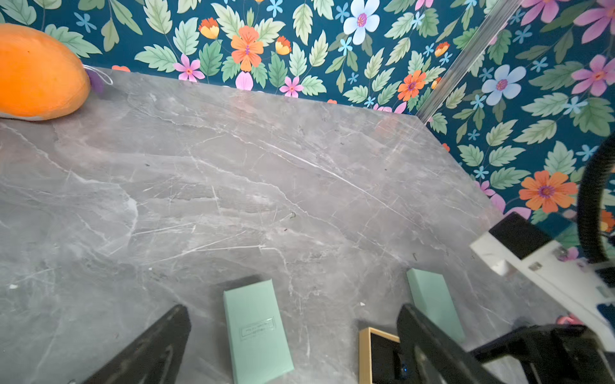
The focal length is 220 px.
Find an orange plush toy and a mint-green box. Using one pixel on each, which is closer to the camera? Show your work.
Orange plush toy: at (43, 76), depth ≈ 26.7 cm
Mint-green box: at (261, 357), depth ≈ 19.2 cm
Comparison: 19.2 < 26.7
Closer: mint-green box
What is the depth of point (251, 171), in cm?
35.8
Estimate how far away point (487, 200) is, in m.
0.516
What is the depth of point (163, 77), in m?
0.447
